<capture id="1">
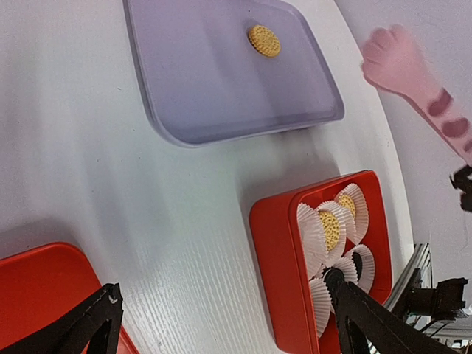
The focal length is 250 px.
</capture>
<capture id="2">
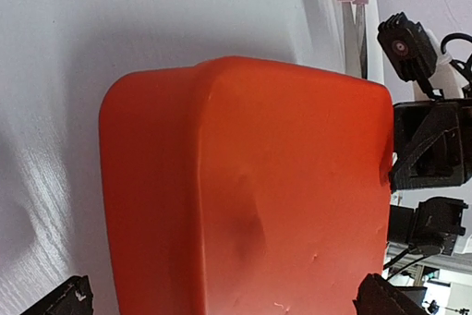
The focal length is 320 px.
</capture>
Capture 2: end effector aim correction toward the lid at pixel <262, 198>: right 1.3 centimetres and up 2.3 centimetres
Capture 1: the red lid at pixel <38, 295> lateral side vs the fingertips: left
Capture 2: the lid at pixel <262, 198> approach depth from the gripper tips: 2.5 centimetres
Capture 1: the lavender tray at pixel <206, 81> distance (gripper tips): 20.7 centimetres
